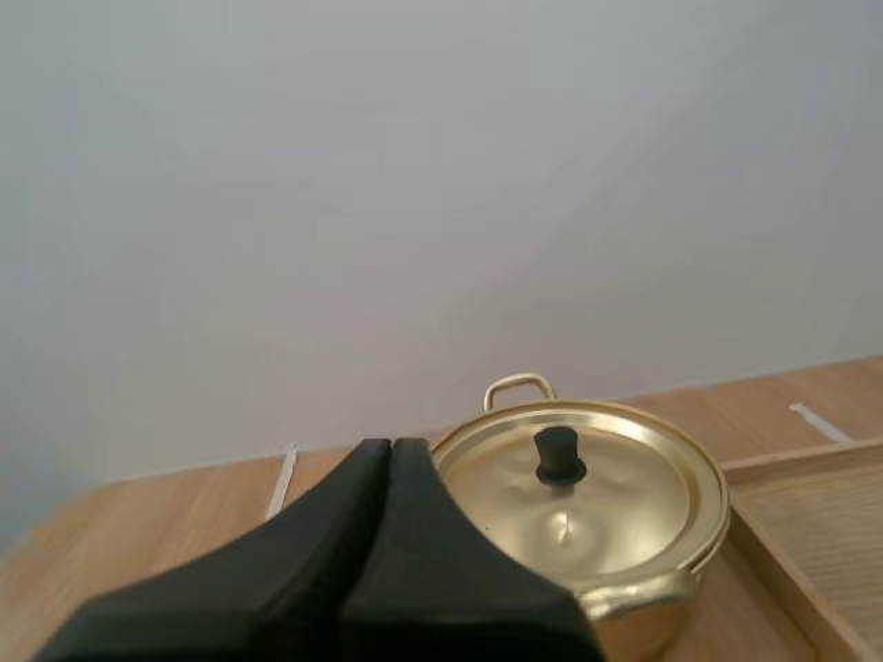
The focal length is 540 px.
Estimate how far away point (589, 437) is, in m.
0.336
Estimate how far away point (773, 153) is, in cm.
44.0
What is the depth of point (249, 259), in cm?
44.6
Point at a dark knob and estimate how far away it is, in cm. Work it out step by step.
Location: (562, 468)
Endpoints: (558, 426), (562, 484)
Size in pixels = sqrt((562 - 558)^2 + (484 - 426)^2) = 58 px
True size ≈ 3.1 cm
Distance = focal length * true size / size in pixels = 540 * 3.1 / 58 = 28.9 cm
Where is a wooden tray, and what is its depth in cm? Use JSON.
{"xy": [807, 506], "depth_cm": 33.4}
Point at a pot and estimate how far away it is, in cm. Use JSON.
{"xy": [593, 493], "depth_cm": 27.8}
